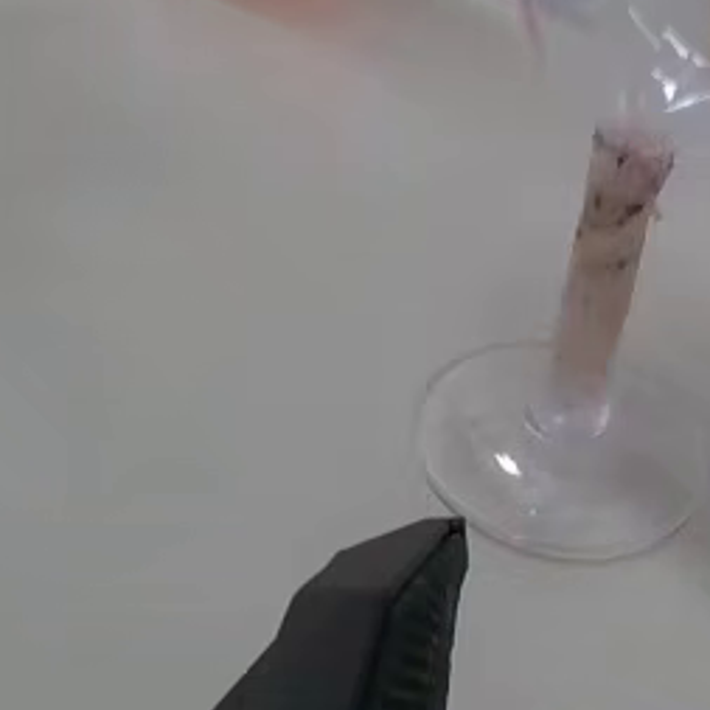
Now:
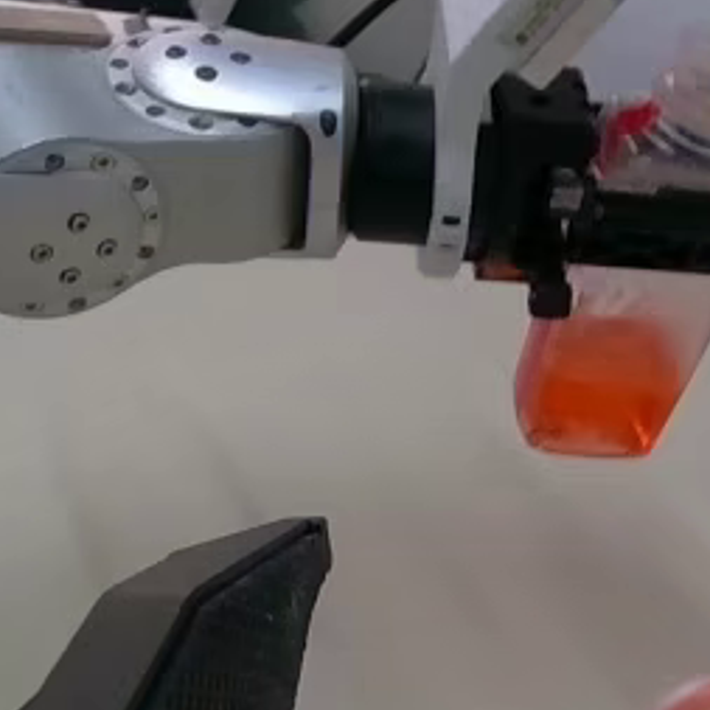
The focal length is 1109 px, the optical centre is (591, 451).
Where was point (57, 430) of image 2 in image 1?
out of view
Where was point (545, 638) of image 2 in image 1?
[454, 36]
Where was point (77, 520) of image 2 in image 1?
out of view
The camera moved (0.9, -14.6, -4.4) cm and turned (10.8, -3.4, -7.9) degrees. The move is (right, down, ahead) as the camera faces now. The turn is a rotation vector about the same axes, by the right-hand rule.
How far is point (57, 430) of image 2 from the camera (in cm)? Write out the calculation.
In image 1: out of view, so can't triangulate
Depth by eye ≈ 45.3 cm
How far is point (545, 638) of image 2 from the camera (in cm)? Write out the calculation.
In image 1: (454, 36)
Lens distortion: small
Without the rotation = (454, 36) rotated by (-10.8, 3.4, 7.9) degrees = (567, 252)
Parallax in y = 252 − 638 = -386 px
Pixels from centre = 252 − 451 = -199 px
Depth = (focal length × move down − pixels from centre × move ahead) / parallax = (1109 × (-14.6) − (-199) × (-4.4)) / (-386) = (-16191.4 − 875.6) / (-386) = -17067 / (-386) = 44.2 cm
